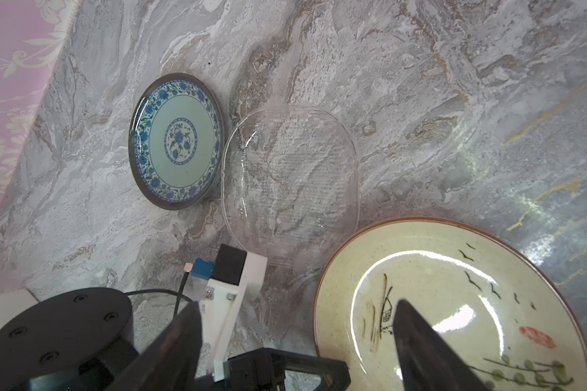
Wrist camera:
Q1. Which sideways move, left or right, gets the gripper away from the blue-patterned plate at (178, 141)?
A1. right

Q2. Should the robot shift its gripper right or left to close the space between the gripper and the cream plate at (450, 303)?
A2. right

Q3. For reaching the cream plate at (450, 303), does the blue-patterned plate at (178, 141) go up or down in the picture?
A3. down

